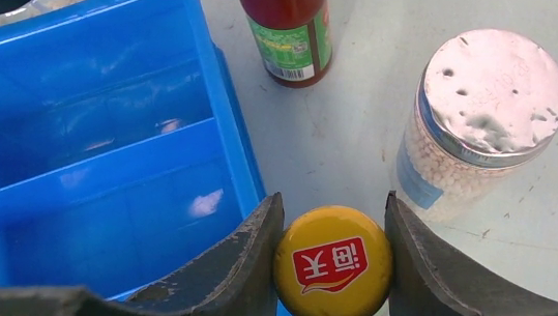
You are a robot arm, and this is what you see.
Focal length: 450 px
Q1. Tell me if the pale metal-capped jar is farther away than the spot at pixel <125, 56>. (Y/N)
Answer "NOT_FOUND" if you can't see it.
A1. N

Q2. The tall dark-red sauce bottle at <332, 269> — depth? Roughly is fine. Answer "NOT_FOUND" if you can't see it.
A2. 5 inches

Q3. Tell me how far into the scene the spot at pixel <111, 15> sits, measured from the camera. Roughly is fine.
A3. 11 inches

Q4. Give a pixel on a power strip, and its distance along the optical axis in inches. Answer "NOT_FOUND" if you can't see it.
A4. NOT_FOUND

